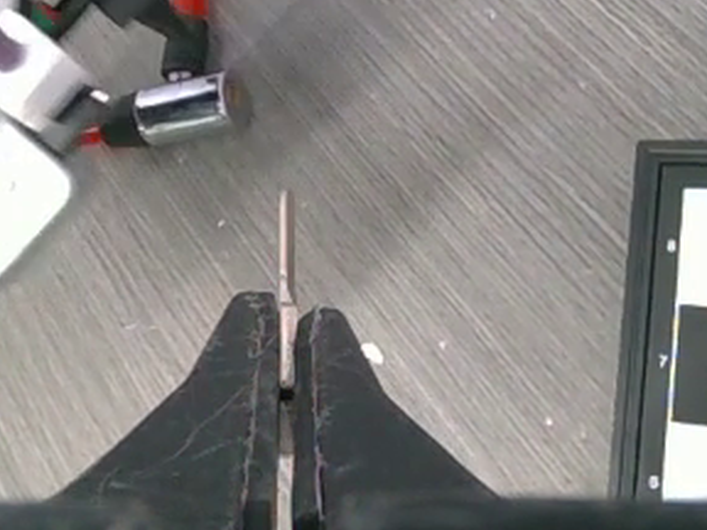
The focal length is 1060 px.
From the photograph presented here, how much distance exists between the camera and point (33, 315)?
448 millimetres

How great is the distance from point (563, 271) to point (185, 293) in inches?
5.87

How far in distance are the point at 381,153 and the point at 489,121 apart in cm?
4.2

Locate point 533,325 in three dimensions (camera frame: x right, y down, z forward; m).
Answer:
(0.060, 0.020, 0.362)

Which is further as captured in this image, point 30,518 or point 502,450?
point 502,450

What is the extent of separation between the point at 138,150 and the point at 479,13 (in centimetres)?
15.3

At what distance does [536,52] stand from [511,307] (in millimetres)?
92

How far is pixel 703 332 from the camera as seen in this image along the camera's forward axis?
321 millimetres

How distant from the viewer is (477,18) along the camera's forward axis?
392 millimetres

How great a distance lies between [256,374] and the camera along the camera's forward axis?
0.113 meters

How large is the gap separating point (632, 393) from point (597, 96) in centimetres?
10.5

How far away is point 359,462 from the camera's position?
90 mm

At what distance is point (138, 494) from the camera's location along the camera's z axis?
0.082 m

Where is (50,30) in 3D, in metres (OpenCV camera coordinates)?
(-0.086, -0.066, 0.294)

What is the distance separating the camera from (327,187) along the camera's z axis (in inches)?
15.88

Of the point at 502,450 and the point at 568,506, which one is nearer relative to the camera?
the point at 568,506

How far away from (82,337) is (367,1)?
0.587 feet

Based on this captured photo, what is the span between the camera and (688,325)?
0.323m

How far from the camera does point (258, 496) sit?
0.273ft

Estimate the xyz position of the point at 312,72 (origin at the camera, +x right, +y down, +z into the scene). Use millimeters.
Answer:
(-16, -76, 416)
